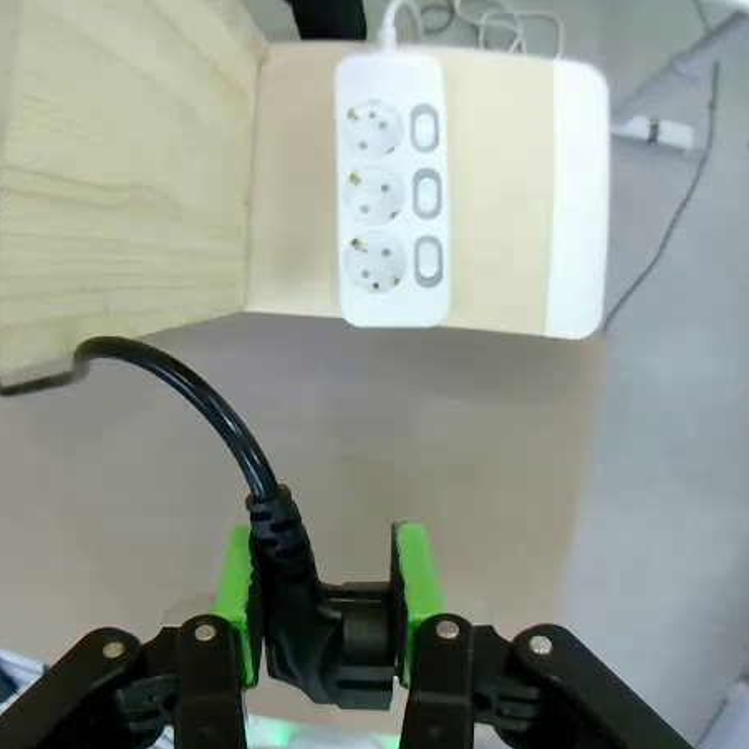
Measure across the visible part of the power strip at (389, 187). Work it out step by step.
True size ≈ 6.9 cm
Edge pixels: (336, 189), (447, 186)
Size in the image = √((447 − 336)² + (189 − 186)²) = 111 px
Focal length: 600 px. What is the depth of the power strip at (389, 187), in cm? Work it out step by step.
Depth = focal length × true size ÷ size in the image = 600 × 6.9 ÷ 111 = 37.3 cm
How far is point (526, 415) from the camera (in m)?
0.456
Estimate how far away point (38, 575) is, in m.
0.557
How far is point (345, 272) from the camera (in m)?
0.366
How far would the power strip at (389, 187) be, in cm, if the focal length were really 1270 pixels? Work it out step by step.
Depth = focal length × true size ÷ size in the image = 1270 × 6.9 ÷ 111 = 78.9 cm
